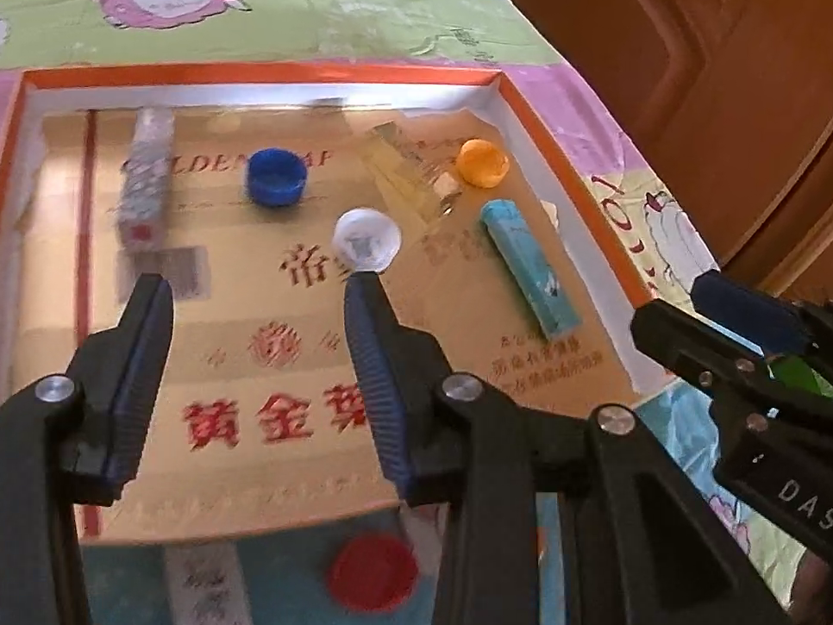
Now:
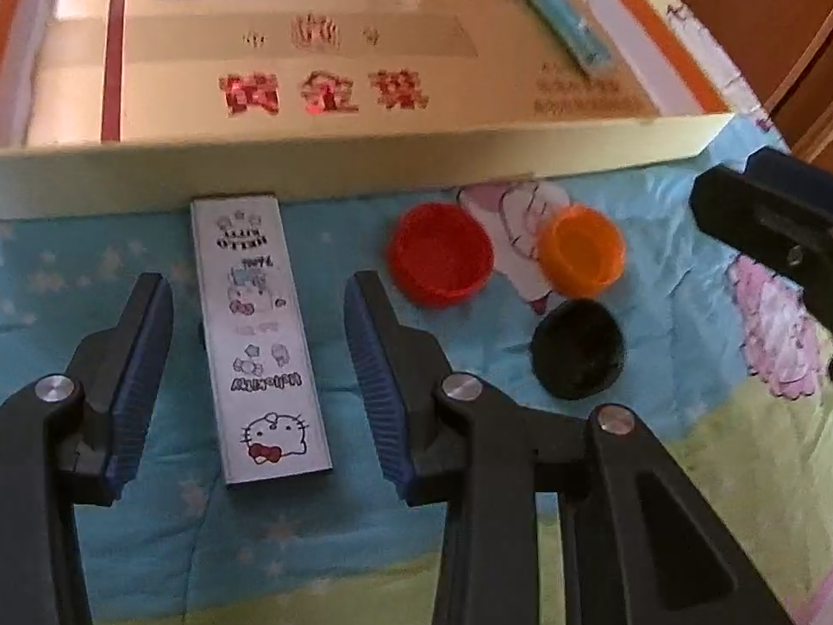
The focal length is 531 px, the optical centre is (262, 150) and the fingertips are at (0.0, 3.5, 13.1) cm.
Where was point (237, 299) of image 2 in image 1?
[202, 624]
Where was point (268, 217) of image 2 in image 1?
[227, 562]
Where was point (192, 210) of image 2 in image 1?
[163, 554]
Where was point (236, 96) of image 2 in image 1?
[198, 428]
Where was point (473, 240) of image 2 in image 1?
[405, 561]
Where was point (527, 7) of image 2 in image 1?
[496, 262]
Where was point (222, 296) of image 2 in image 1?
[190, 622]
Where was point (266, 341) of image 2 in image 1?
out of view
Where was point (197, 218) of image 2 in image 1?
[167, 558]
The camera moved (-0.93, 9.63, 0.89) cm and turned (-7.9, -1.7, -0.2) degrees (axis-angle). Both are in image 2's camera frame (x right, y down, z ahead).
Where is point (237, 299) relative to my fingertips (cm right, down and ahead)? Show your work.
Same point in image 1: (202, 624)
Lens distortion: too large to triangulate
Depth by eye ≈ 12.8 cm
Right of the camera = (x - centre x) * depth / focal length = (237 - 262) * 12.8 / 531 = -0.6 cm
Down from the camera = (y - centre y) * depth / focal length = (299 - 150) * 12.8 / 531 = 3.6 cm
Offset = (right, down, depth) - fingertips = (-0.6, 3.6, 12.8) - (0.0, 3.5, 13.1) = (-0.6, 0.1, -0.3) cm
Would the fingertips close on that exact spot? yes
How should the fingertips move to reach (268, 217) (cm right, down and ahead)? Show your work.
Same point in image 1: (227, 562)
Lens distortion: too large to triangulate
Depth by eye ≈ 14.4 cm
Right of the camera = (x - centre x) * depth / focal length = (268 - 262) * 14.4 / 531 = 0.2 cm
Down from the camera = (y - centre y) * depth / focal length = (217 - 150) * 14.4 / 531 = 1.8 cm
Offset = (right, down, depth) - fingertips = (0.2, 1.8, 14.4) - (0.0, 3.5, 13.1) = (0.2, -1.7, 1.3) cm
Would the fingertips close on that exact spot? no
